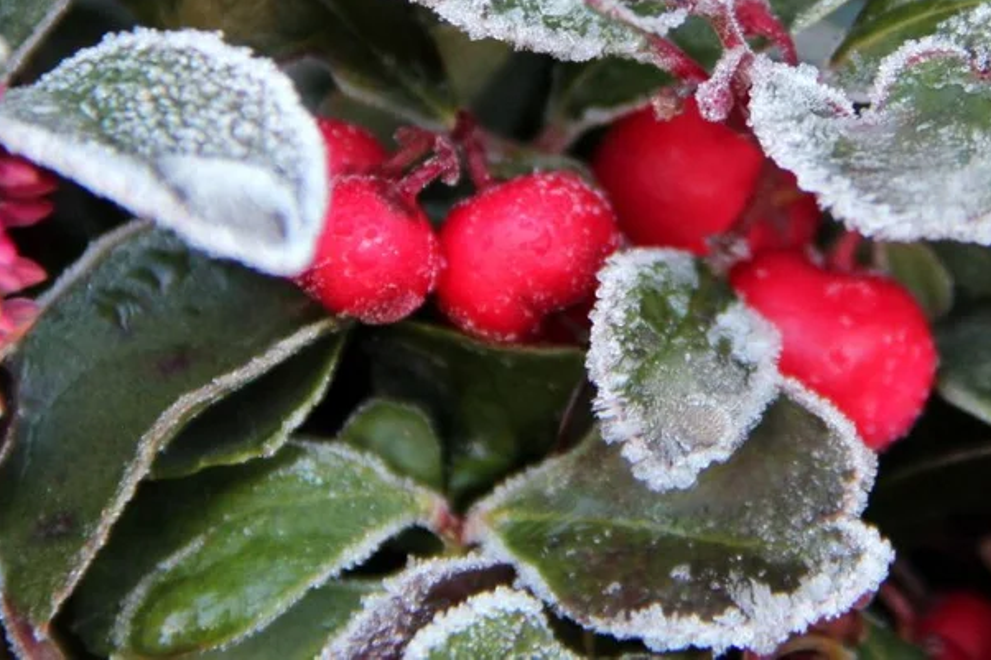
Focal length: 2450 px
Q1. Tell me the actual length of the red berry at (846, 339).
A1. roughly 10 mm

